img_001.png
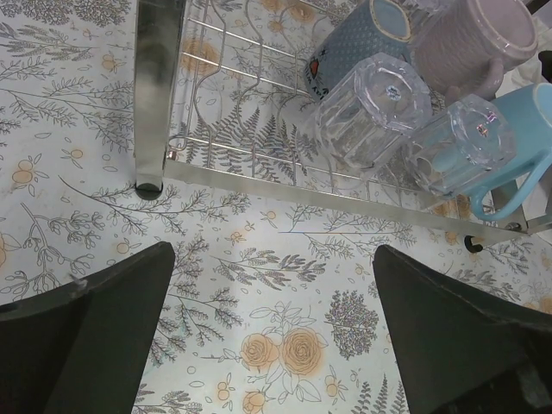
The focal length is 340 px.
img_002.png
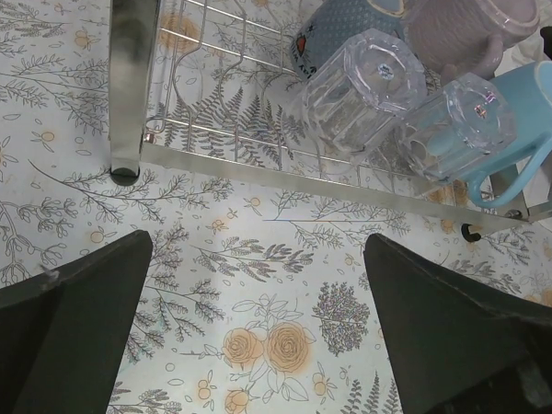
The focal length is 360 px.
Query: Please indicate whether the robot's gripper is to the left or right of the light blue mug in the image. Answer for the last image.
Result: left
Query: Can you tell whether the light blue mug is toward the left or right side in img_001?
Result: right
